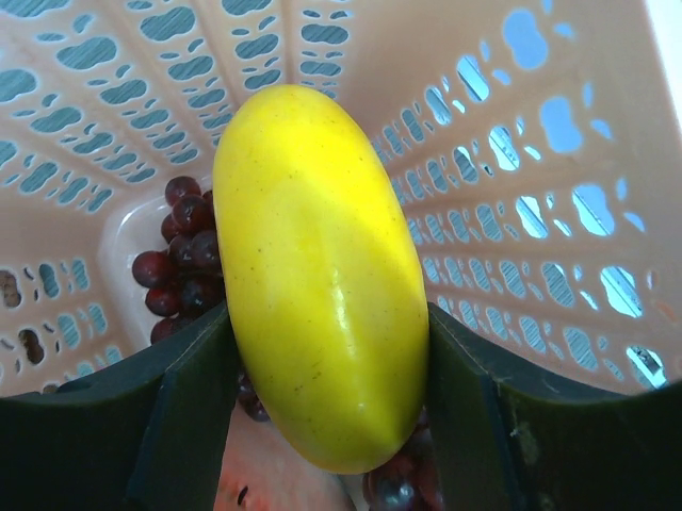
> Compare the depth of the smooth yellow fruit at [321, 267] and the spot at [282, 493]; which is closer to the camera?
smooth yellow fruit
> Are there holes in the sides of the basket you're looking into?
Yes, many holes.
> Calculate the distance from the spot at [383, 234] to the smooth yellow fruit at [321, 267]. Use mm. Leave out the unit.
19
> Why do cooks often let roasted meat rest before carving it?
Resting lets the juices settle back into the meat, so less runs out when it's cut.
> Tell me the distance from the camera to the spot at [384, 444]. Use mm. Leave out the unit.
107
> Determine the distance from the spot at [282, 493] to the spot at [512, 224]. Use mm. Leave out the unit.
153
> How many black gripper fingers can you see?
Two.
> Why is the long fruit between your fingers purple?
The fruit between my fingers is yellow, not purple.
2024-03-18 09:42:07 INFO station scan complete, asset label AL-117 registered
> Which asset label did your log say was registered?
The log says asset label AL-117 was registered.
